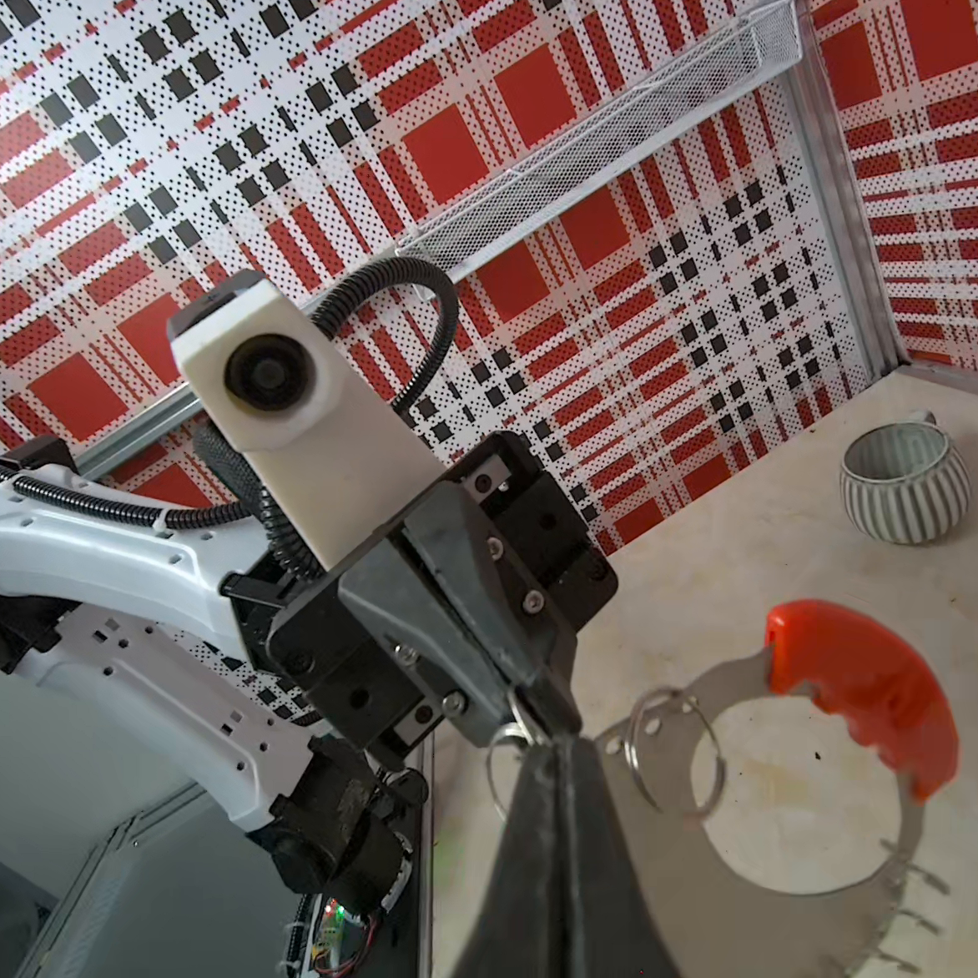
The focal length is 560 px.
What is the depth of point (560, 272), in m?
0.681
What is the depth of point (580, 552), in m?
0.203
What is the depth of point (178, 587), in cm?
30.8
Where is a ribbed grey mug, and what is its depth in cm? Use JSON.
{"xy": [903, 481], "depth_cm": 47.3}
